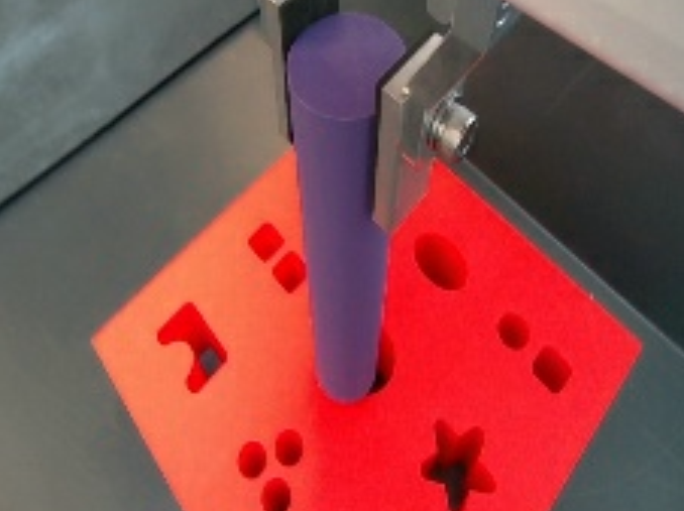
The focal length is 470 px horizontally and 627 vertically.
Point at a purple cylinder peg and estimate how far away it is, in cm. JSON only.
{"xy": [337, 68], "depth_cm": 12.4}
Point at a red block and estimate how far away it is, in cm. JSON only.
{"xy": [497, 373], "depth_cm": 25.9}
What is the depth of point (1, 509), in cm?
28.9
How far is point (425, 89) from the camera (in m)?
0.108
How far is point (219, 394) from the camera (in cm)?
26.2
